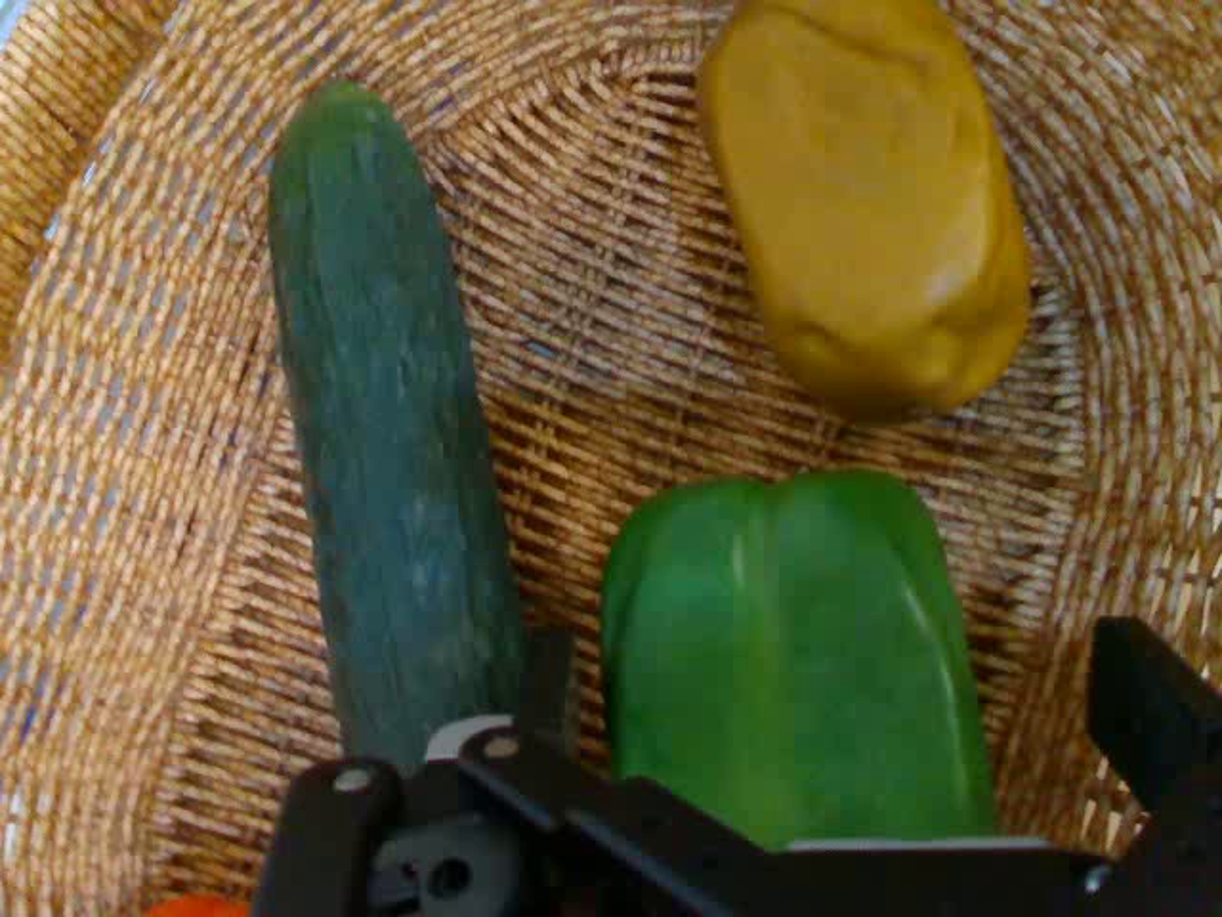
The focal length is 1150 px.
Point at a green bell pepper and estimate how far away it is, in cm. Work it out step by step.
Position in the image: (793, 650)
Edges: (606, 677), (967, 649)
Apparent span = sqrt((967 - 606)^2 + (677 - 649)^2) = 362 px
Real span ≈ 6.1 cm
Depth = focal length * real span / apparent span = 1150 * 6.1 / 362 = 19.4 cm
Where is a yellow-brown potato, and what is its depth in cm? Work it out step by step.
Position in the image: (869, 190)
Edges: (741, 237), (1005, 156)
Apparent span = sqrt((1005 - 741)^2 + (237 - 156)^2) = 276 px
Real span ≈ 4.6 cm
Depth = focal length * real span / apparent span = 1150 * 4.6 / 276 = 19.2 cm
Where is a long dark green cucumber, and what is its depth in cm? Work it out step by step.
Position in the image: (392, 438)
Edges: (296, 437), (479, 409)
Apparent span = sqrt((479 - 296)^2 + (437 - 409)^2) = 185 px
Real span ≈ 3.7 cm
Depth = focal length * real span / apparent span = 1150 * 3.7 / 185 = 23.0 cm
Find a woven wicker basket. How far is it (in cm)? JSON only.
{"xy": [151, 478], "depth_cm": 26.0}
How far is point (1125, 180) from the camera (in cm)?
23.2
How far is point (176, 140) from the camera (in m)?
0.24
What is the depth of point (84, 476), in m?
0.25
